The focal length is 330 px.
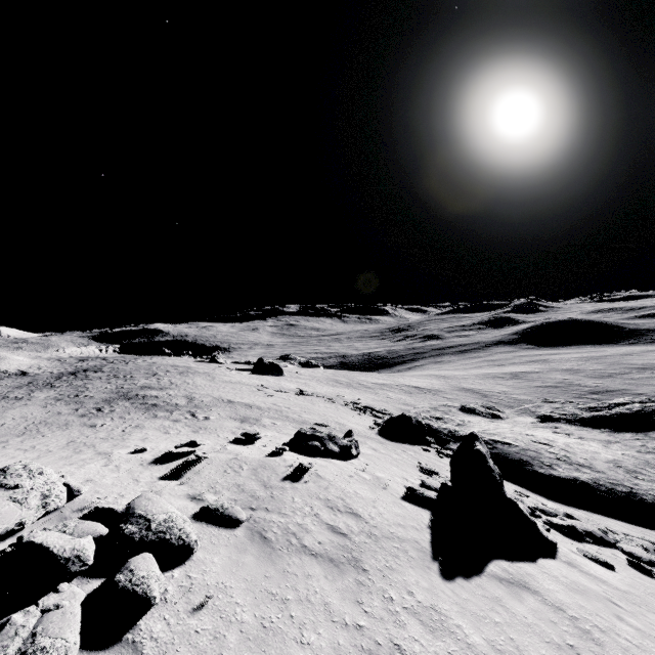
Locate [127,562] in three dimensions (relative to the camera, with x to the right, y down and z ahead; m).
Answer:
(-3.53, 4.15, 5.78)

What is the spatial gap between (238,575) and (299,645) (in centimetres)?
171

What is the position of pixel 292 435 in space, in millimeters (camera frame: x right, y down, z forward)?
(-1963, 6001, 18203)

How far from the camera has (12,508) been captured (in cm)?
608

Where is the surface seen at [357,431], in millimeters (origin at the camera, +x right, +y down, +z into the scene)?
(2166, 7454, 23500)

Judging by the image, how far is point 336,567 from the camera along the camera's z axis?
7.11m

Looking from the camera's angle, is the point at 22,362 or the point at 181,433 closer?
the point at 181,433

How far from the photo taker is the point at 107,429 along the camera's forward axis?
1844 centimetres

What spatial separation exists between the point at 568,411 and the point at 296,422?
30771 mm

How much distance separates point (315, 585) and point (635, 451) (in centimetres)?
2966

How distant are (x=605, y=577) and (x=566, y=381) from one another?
64434mm

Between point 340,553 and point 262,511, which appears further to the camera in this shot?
point 262,511

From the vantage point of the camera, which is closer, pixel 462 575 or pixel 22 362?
pixel 462 575

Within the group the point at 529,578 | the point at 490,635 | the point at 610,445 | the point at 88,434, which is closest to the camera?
the point at 490,635

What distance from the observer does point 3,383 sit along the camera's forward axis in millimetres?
41312

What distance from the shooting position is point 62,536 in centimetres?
565

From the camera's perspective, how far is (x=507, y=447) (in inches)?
904

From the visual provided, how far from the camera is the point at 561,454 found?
2214cm

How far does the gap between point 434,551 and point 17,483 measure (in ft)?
31.4

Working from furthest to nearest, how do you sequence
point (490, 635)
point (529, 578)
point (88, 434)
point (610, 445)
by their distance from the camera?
point (610, 445) → point (88, 434) → point (529, 578) → point (490, 635)

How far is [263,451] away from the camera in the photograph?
13344 millimetres

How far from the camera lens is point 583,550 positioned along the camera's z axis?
11.0 metres

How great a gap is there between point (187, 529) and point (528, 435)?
89.2ft
